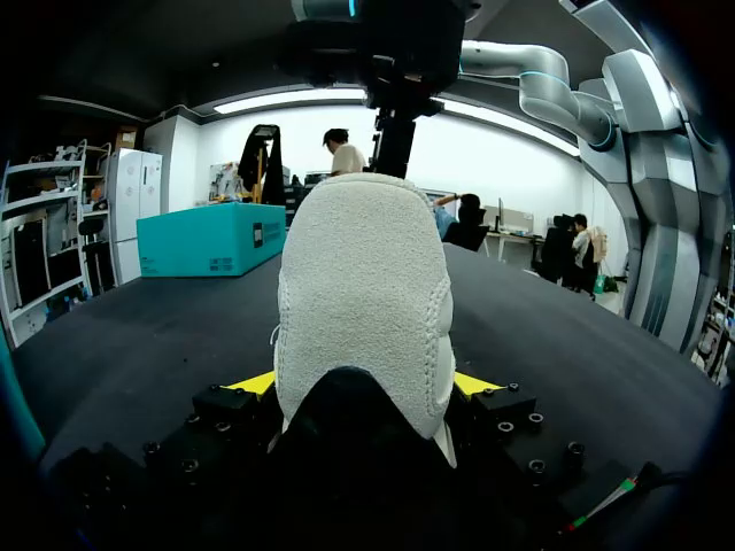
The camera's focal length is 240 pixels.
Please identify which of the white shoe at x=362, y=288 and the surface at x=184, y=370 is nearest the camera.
Going with the white shoe at x=362, y=288.
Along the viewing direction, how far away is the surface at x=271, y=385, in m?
Approximately 0.087 meters.
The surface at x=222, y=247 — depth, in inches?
Roughly 15.6 inches from the viewpoint.
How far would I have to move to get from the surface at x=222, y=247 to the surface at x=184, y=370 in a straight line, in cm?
Just about 31.1 centimeters.
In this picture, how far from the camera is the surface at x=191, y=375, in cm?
Approximately 14.2 centimeters.
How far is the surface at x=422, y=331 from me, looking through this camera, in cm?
Estimated at 6.8 centimeters.
